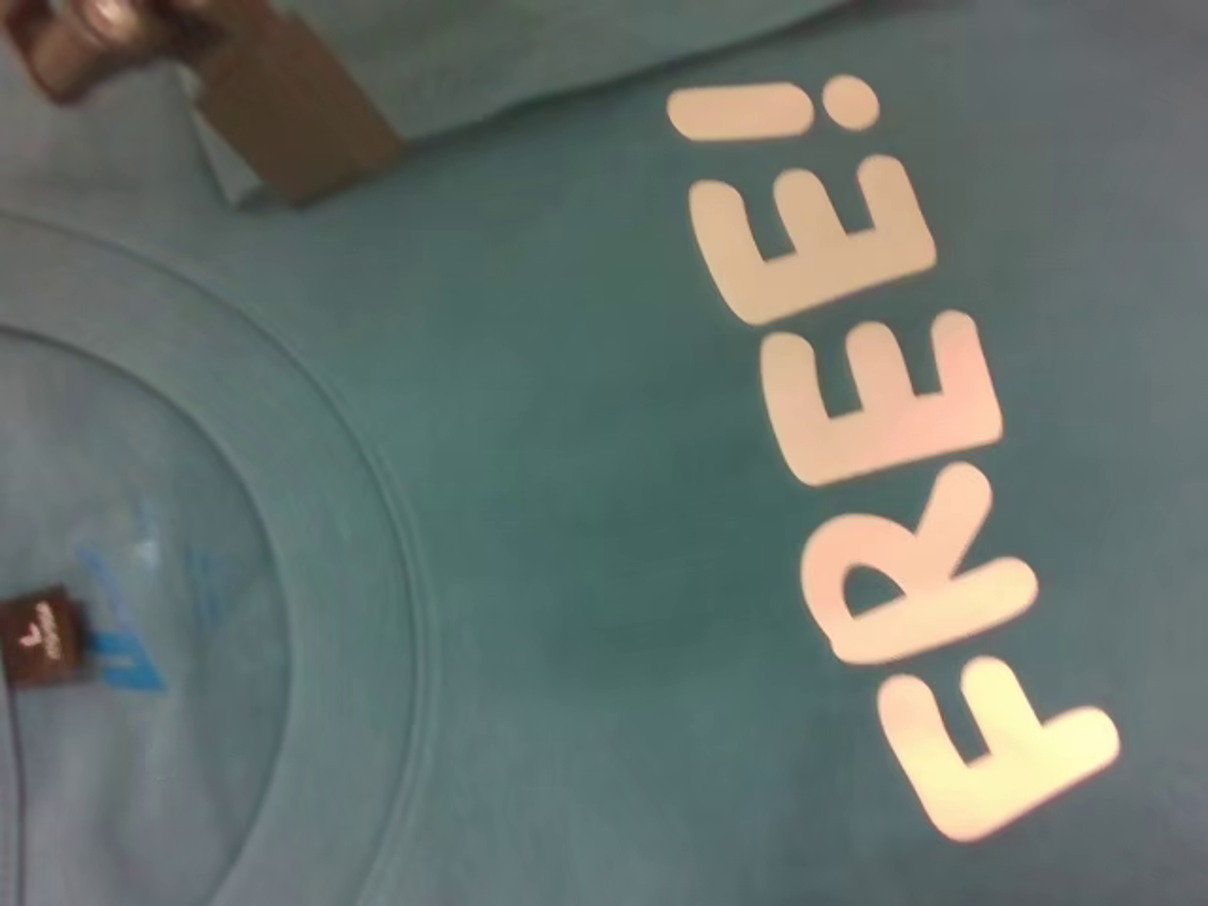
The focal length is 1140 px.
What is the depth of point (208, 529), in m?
0.229
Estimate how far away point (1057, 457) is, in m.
0.264
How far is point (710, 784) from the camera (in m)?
0.229
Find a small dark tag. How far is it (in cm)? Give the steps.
Location: (40, 623)
Opposite edges: (36, 593), (46, 683)
Apparent size = sqrt((46 - 36)**2 + (683 - 593)**2) = 91 px
Physical size ~ 1.7 cm
Depth = focal length * physical size / apparent size = 1140 * 1.7 / 91 = 21.3 cm
